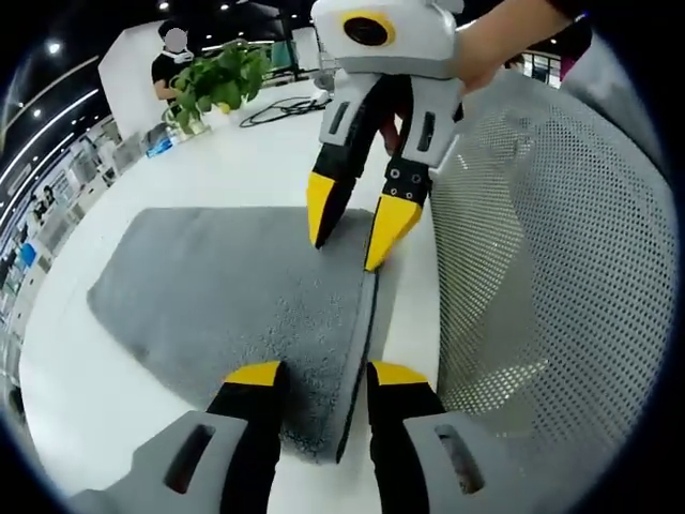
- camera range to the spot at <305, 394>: 11 centimetres
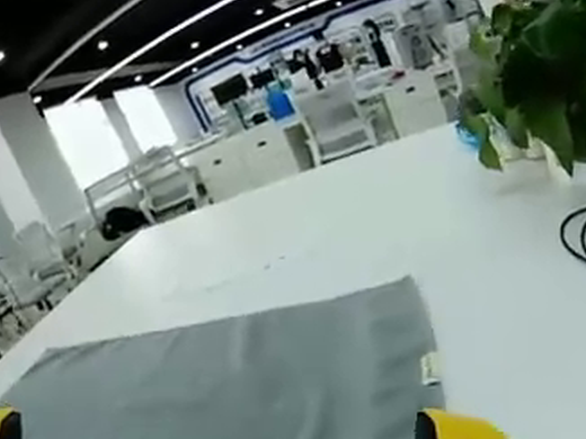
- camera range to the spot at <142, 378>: 45 centimetres
